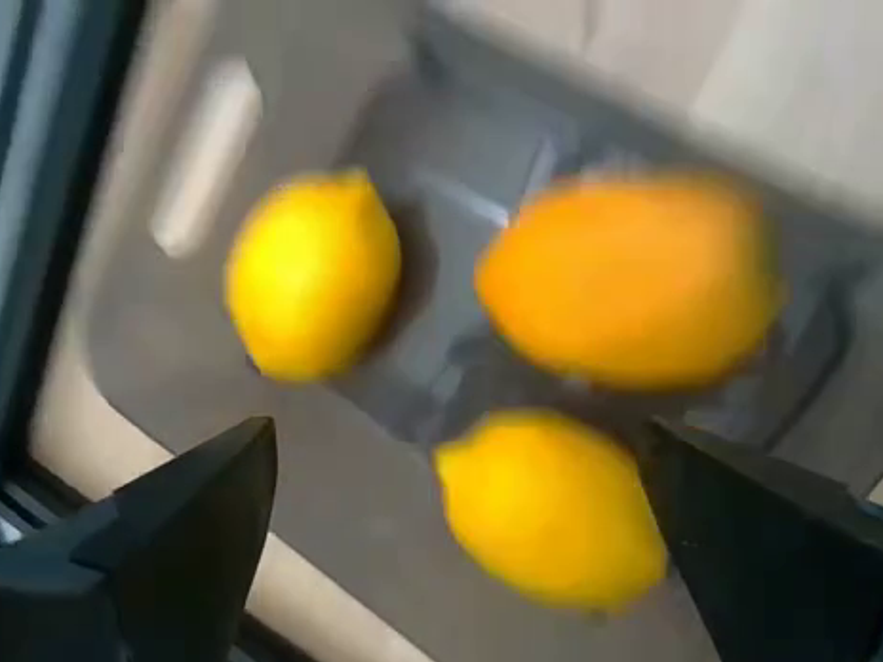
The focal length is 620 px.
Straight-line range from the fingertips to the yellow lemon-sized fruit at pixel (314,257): 9.2 cm.
